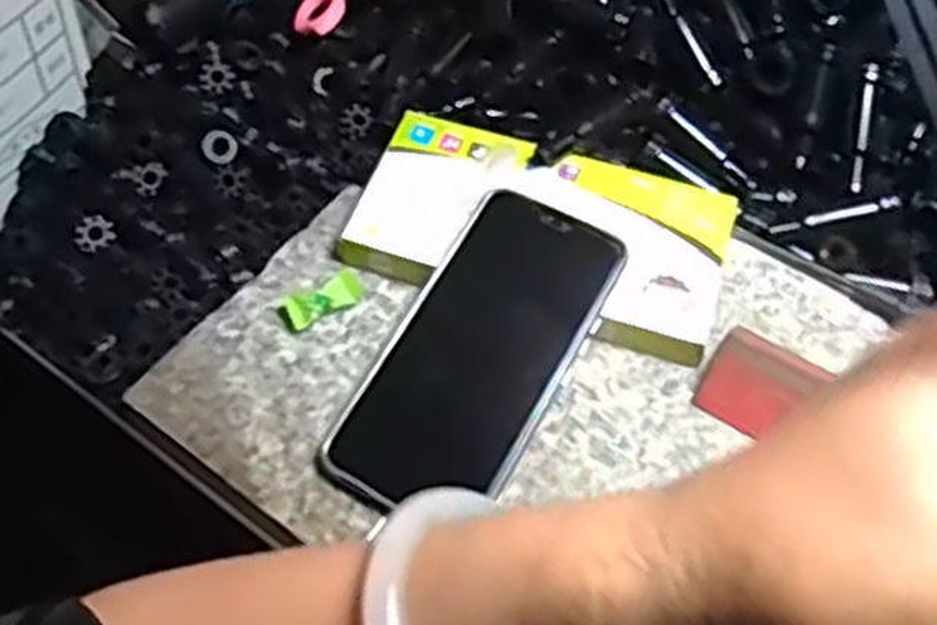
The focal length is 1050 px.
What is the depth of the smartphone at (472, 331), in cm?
45.9
